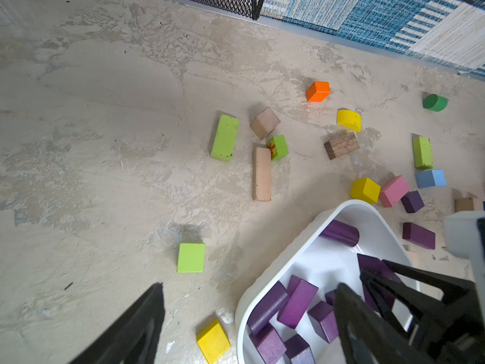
Q1. To guide a person at the camera from the purple cube at (321,314) to the yellow block at (214,345), do I say go left or right?
A1. Left

Q2. From the camera's view, does putting your hand on the right side of the yellow block at (214,345) and pushing move the yellow block at (214,345) toward the purple cube at (321,314)?
A2. No

